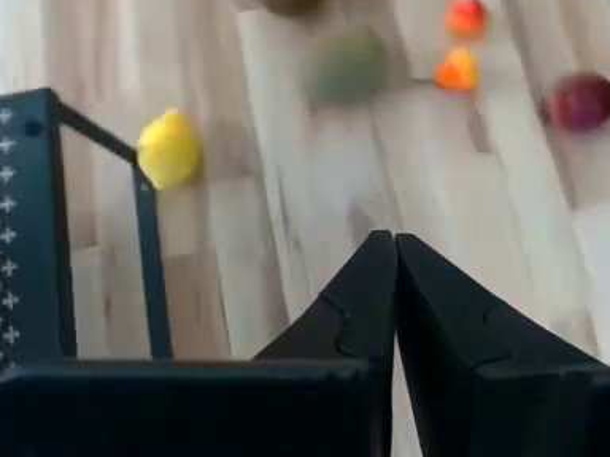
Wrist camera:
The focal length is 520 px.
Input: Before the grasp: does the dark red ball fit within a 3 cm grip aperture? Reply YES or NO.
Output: NO.
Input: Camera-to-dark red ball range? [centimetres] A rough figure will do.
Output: 37
